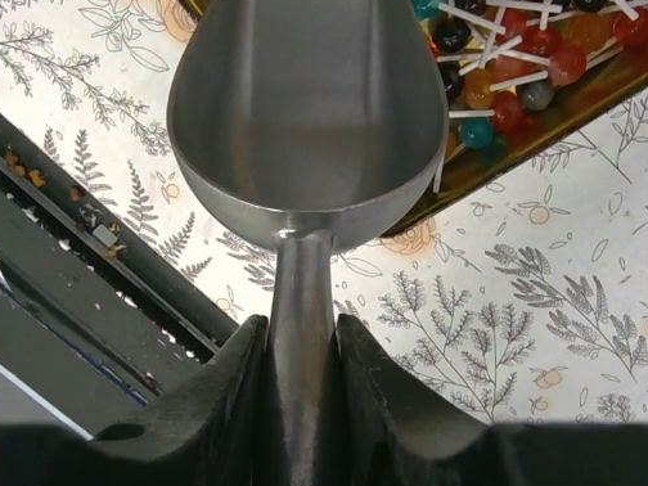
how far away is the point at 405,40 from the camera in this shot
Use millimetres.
187 mm

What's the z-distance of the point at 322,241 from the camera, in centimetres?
14.0 cm

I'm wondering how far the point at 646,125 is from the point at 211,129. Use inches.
7.6 in

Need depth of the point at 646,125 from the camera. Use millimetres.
247 mm

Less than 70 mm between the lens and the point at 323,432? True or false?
False

